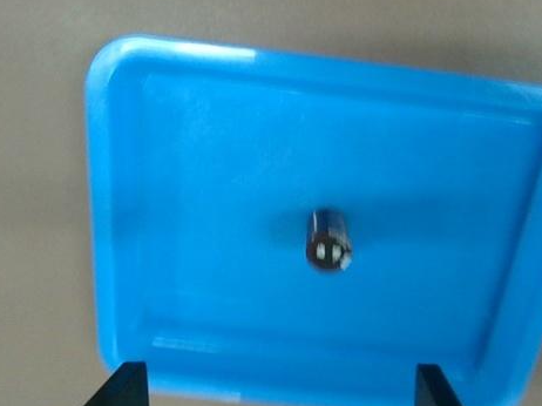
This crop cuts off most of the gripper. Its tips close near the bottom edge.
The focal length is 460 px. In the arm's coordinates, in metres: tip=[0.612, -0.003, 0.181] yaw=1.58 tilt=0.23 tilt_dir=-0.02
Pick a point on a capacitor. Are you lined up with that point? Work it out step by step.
Capacitor: at (327, 242)
Going straight down, the gripper lands at: (297, 222)
Error right in the image ≈ 0.022 m
Error up in the image ≈ 0.004 m
Image right, in the arm's axes = (cos(yaw), sin(yaw)) = (cos(1.58), sin(1.58)) = (-0.009, 1.000)
Image up, in the arm's axes = (-sin(yaw), cos(yaw)) = (-1.000, -0.009)
Move = error right × image right + error up × image up = 0.022 × (-0.009, 1.000) + 0.004 × (-1.000, -0.009) = (-0.004, 0.022) m
Goal = tip + move = (0.612, -0.003) + (-0.004, 0.022) = (0.608, 0.019) m
Length of the move = √((-0.004)² + 0.022²) = 0.022 m
Lined up (within 0.02 m)? 0.022 ≥ 0.02, so no
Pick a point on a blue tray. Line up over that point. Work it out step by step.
Blue tray: at (461, 180)
Going straight down, the gripper lands at: (297, 222)
Error right in the image ≈ 0.119 m
Error up in the image ≈ 0.031 m
Image right, in the arm's axes = (cos(yaw), sin(yaw)) = (cos(1.58), sin(1.58)) = (-0.009, 1.000)
Image up, in the arm's axes = (-sin(yaw), cos(yaw)) = (-1.000, -0.009)
Move = error right × image right + error up × image up = 0.119 × (-0.009, 1.000) + 0.031 × (-1.000, -0.009) = (-0.032, 0.119) m
Goal = tip + move = (0.612, -0.003) + (-0.032, 0.119) = (0.580, 0.116) m
Length of the move = √((-0.032)² + 0.119²) = 0.123 m
Lined up before moving (within 0.02 m)? 0.123 ≥ 0.02, so no
